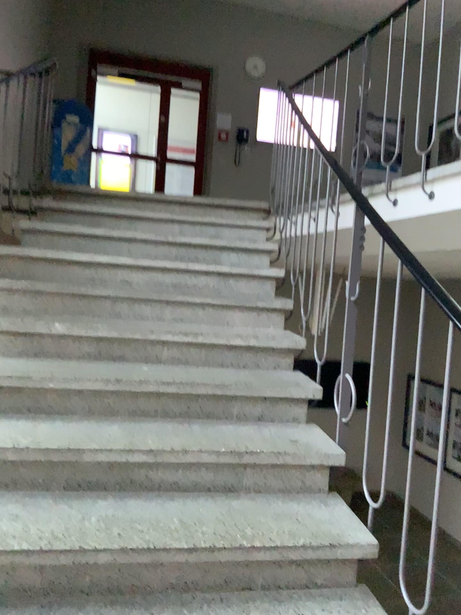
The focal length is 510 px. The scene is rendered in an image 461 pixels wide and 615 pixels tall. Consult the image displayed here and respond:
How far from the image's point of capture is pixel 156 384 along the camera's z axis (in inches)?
79.6

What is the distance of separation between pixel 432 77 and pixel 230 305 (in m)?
1.48

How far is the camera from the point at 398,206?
271 cm

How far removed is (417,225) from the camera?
280 centimetres

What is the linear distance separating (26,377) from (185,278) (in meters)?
1.12

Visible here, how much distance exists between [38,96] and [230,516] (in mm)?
2979

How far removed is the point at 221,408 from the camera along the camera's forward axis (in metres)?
2.06

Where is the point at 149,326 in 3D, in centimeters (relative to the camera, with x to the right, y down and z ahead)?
(-38, 12, 242)

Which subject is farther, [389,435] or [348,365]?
[348,365]

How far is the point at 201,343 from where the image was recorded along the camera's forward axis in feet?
7.72

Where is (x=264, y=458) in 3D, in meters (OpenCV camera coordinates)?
(0.12, 0.55, 1.78)

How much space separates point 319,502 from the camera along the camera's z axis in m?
1.75

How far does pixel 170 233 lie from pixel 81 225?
571 mm

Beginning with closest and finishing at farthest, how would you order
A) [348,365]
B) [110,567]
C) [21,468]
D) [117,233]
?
[110,567]
[21,468]
[348,365]
[117,233]

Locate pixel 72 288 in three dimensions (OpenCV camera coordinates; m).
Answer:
(-0.82, -0.06, 2.67)

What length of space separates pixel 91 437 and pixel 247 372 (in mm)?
726

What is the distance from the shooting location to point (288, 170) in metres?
3.57

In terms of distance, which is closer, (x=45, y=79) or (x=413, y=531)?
(x=413, y=531)

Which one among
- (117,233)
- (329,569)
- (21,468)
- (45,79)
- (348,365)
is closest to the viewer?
(329,569)

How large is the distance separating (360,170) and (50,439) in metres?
2.24

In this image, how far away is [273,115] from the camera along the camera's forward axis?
12.9 ft

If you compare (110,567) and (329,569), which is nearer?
(110,567)

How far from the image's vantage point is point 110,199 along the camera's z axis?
3.77 metres
